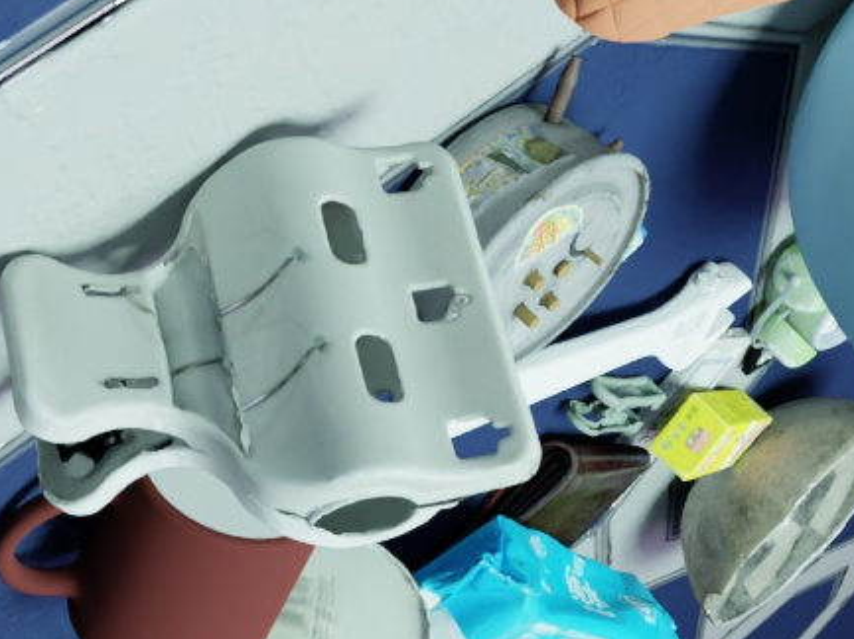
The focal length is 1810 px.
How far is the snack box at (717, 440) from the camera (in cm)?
103.5
